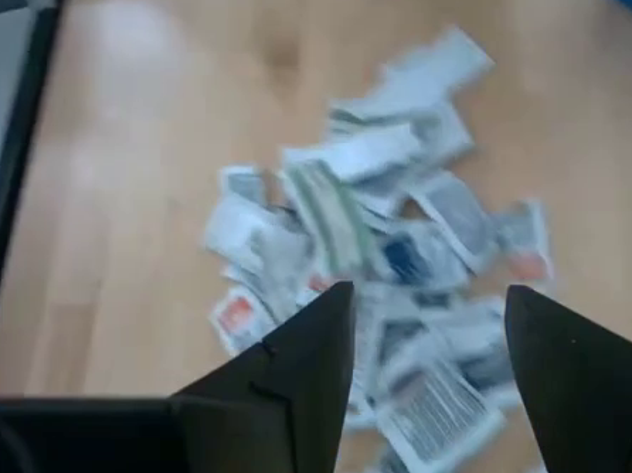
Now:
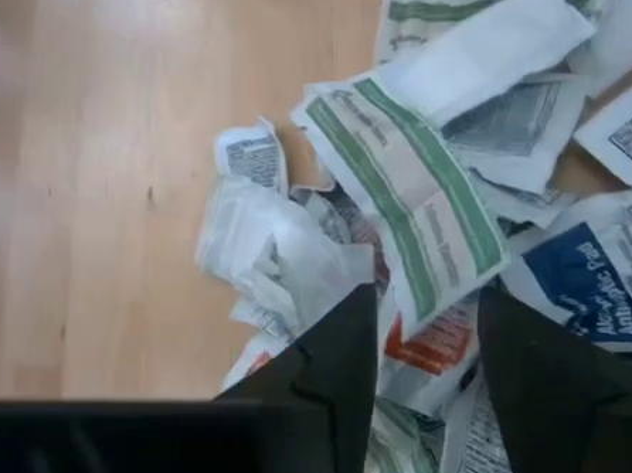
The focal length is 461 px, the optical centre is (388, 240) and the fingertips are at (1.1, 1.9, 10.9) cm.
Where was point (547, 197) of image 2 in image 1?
[391, 217]
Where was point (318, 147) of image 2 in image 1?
[289, 190]
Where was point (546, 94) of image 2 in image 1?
[399, 170]
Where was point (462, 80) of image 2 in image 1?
[363, 160]
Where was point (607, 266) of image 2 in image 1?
[415, 253]
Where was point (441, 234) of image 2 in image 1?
[343, 235]
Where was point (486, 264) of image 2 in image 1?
[357, 246]
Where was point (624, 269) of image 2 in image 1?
[422, 255]
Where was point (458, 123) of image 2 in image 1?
[358, 183]
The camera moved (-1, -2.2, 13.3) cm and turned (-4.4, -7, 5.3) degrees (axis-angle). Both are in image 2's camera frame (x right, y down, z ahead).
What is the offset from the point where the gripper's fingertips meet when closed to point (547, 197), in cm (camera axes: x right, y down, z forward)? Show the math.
Match in image 1: (391, 217)
Lens distortion: small
Corrected for the turn = (391, 217) rotated by (4.4, 7, -5.3) degrees = (444, 178)
Disparity in x = 444 - 547 = -103 px
Pixels from centre = 444 - 388 = 56 px
Depth = (focal length × move right - pixels from centre × move ahead) / disparity = (461 × (-1) - 56 × 13.3) / (-103) = (-461 - 744.8) / (-103) = -1205.8 / (-103) = 11.7 cm
Right of the camera = (x - centre x) × depth / focal length = (547 - 388) × 11.7 / 461 = 4.0 cm
Down from the camera = (y - centre y) × depth / focal length = (197 - 240) × 11.7 / 461 = -1.1 cm
From the fingertips = (right, down, depth) - fingertips = (4.0, -1.1, 11.7) - (1.1, 1.9, 10.9) = (2.9, -3.0, 0.8) cm
Would closing now pinch that exact spot? no
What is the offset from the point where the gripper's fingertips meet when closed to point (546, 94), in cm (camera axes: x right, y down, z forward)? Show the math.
Match in image 1: (399, 170)
Lens distortion: small
Corrected for the turn = (399, 170) rotated by (4.4, 7, -5.3) degrees = (448, 129)
Disparity in x = 448 - 546 = -98 px
Pixels from centre = 448 - 388 = 60 px
Depth = (focal length × move right - pixels from centre × move ahead) / disparity = (461 × (-1) - 60 × 13.3) / (-98) = (-461 - 798) / (-98) = -1259 / (-98) = 12.8 cm
Right of the camera = (x - centre x) × depth / focal length = (546 - 388) × 12.8 / 461 = 4.4 cm
Down from the camera = (y - centre y) × depth / focal length = (94 - 240) × 12.8 / 461 = -4.1 cm
From the fingertips = (right, down, depth) - fingertips = (4.4, -4.1, 12.8) - (1.1, 1.9, 10.9) = (3.3, -6.0, 1.9) cm
Would closing now pinch that exact spot? no
